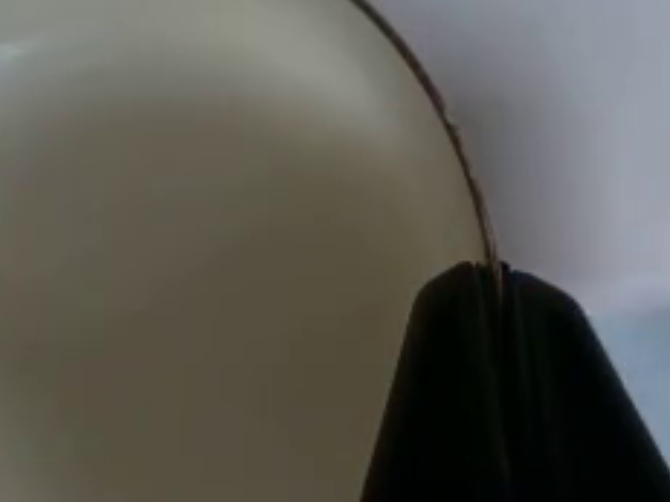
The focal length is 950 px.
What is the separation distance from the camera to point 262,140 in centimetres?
15.8

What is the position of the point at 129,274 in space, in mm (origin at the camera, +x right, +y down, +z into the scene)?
(-35, 4, 165)

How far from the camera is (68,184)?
168mm

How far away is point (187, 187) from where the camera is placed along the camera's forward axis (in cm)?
16.2

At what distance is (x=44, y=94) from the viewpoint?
168 millimetres

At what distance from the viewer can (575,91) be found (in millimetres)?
185

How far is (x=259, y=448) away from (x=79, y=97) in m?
0.067

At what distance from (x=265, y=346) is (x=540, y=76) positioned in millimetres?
78

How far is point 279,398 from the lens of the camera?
0.514 ft

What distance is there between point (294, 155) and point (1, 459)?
7.4cm

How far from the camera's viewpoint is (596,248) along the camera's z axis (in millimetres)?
180

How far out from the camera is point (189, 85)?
161 mm

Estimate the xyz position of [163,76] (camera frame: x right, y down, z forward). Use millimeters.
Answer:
(-28, -29, 162)

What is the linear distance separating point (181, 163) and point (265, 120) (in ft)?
0.055

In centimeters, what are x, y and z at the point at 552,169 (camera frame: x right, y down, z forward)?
(4.3, -1.6, 18.4)

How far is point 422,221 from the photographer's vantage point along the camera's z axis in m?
0.147
